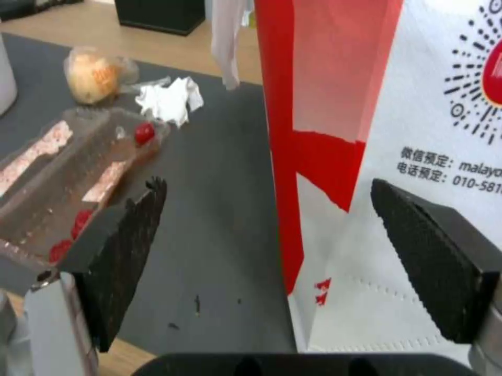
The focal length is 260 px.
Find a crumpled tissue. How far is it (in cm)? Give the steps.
Location: (169, 99)
Edge pixels: (141, 109), (201, 96)
Size in the image = sqrt((201 - 141)**2 + (109 - 96)**2) = 61 px
Real size ~ 10.3 cm
Depth = focal length * real size / size in the image = 260 * 10.3 / 61 = 43.9 cm
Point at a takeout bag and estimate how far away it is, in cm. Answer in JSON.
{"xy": [398, 157], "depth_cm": 12.1}
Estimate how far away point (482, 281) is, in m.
0.07
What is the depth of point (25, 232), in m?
0.29
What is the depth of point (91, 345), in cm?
7.5
